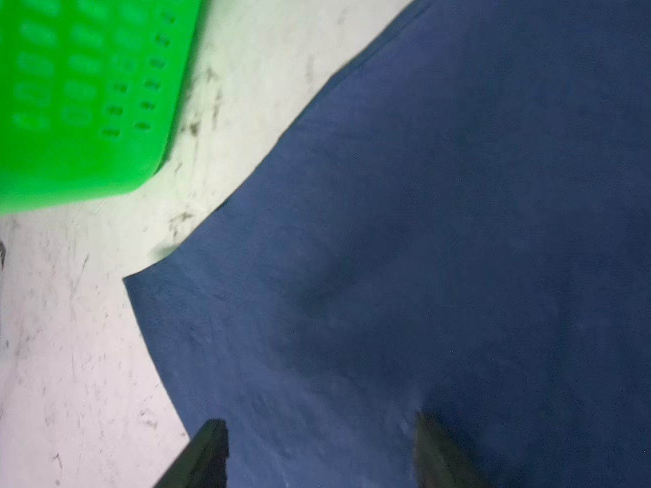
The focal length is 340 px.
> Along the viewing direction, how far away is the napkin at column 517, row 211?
7.9 cm
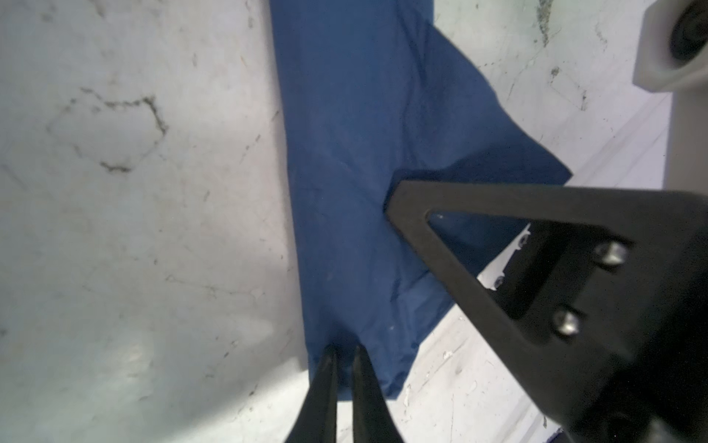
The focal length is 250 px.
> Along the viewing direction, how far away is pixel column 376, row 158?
9.5 cm
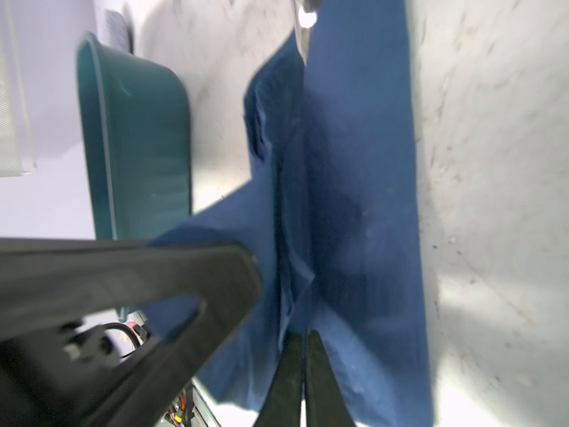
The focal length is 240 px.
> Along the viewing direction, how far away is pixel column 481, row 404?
8.4 cm
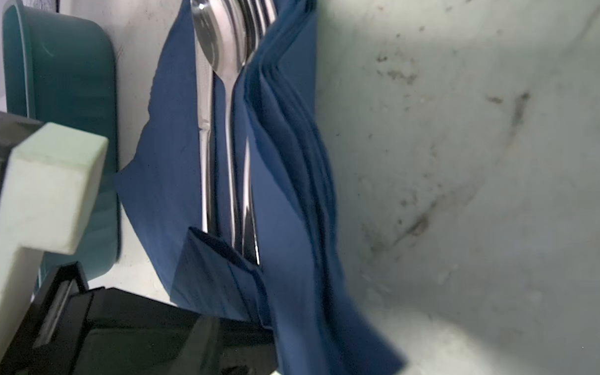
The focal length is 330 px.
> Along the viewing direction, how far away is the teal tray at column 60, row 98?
21.7 cm
